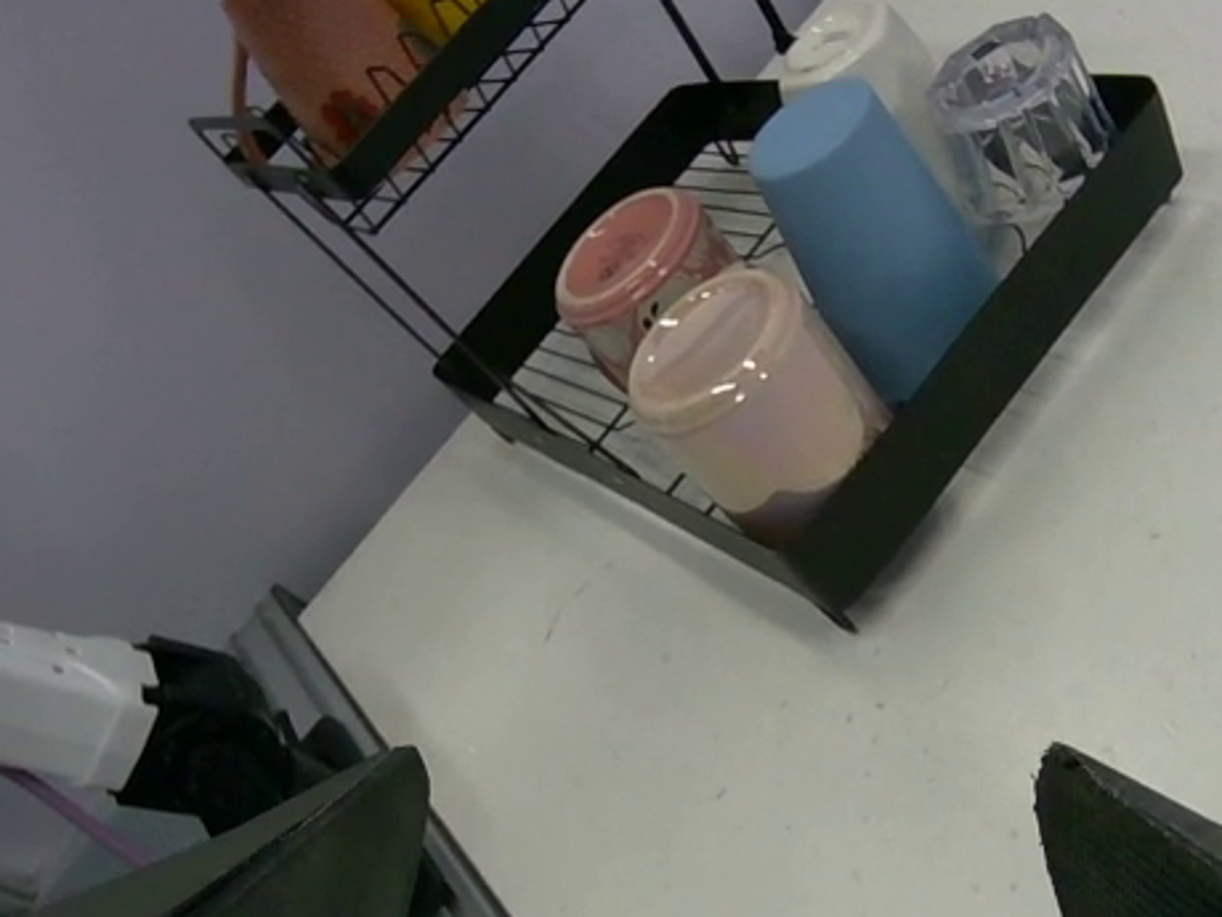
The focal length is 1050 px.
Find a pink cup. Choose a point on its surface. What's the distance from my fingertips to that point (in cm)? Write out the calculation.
Where the fingertips would meet: pixel (726, 740), depth ≈ 14.9 cm
Pink cup: pixel (652, 245), depth ≈ 47.5 cm
Ahead = object depth - fingertip depth = 47.5 - 14.9 = 32.6 cm
Right of the fingertips ≈ -3.7 cm
Down from the fingertips ≈ -18.5 cm
Total distance = sqrt(ahead^2 + right^2 + down^2) = sqrt(32.6^2 + (-3.7)^2 + (-18.5)^2) = 37.7 cm
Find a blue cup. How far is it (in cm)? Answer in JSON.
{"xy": [893, 267], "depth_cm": 44.8}
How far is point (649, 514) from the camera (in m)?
0.613
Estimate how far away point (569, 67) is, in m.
0.791
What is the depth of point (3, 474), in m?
0.683
